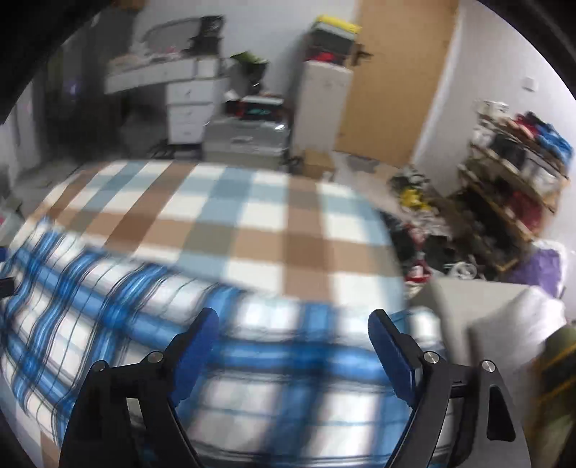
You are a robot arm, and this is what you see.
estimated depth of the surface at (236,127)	106 cm.
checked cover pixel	(230,223)
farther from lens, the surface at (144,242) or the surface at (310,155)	The surface at (310,155).
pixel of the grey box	(244,137)
